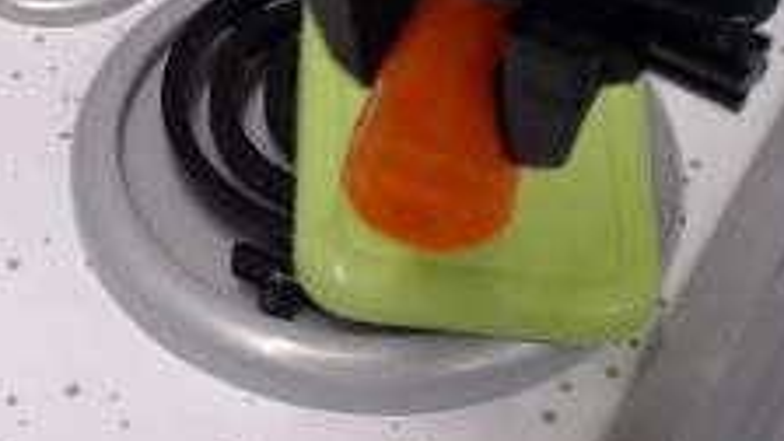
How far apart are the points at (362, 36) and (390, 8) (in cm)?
0.9
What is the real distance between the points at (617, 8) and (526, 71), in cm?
2.0
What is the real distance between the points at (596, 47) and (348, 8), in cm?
5.0
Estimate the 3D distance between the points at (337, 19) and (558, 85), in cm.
4.6
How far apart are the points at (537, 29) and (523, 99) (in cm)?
2.1
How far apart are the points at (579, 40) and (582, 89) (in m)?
0.011
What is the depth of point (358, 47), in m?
0.374
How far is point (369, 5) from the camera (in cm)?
36.7
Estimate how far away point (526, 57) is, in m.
0.339
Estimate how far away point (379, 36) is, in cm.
37.9
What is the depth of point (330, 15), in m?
0.369
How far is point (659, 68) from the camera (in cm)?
33.7
